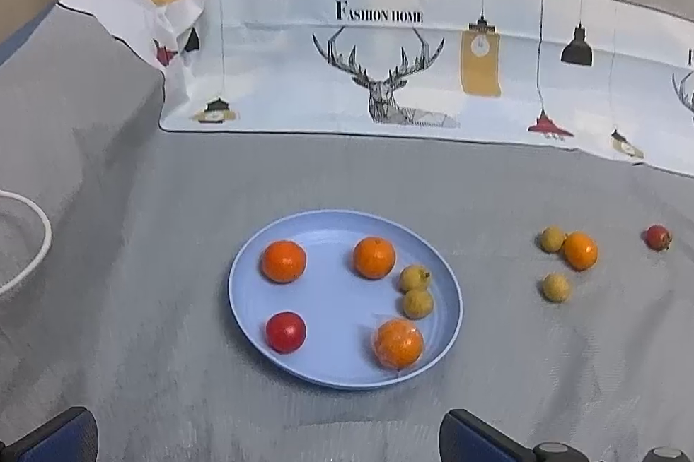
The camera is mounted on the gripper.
Measured across, the orange seen at <281, 262> comes to 3.9 centimetres.
The photo places the blue plate seen at <340, 306> at a depth of 44.8 centimetres.
The segment joining the small red fruit seen at <285, 332> and the orange seen at <281, 262> has a length of 7.4 centimetres.
